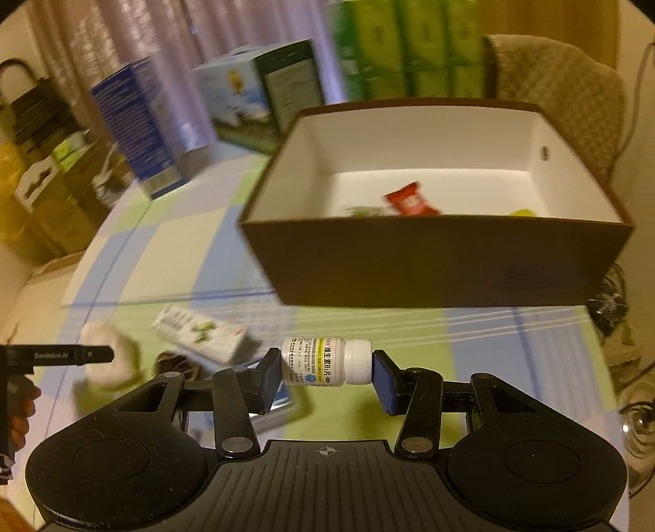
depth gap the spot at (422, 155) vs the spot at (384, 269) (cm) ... 15
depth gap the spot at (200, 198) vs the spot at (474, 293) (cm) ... 25
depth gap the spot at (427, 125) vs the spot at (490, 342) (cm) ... 11
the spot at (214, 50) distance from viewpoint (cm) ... 104
